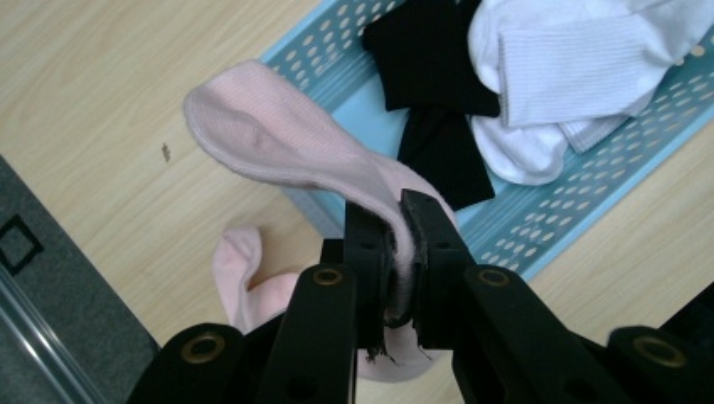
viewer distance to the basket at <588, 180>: 25.5 cm
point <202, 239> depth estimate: 30.9 cm
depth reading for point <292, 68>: 25.3 cm
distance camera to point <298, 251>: 30.7 cm
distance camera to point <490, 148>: 29.6 cm
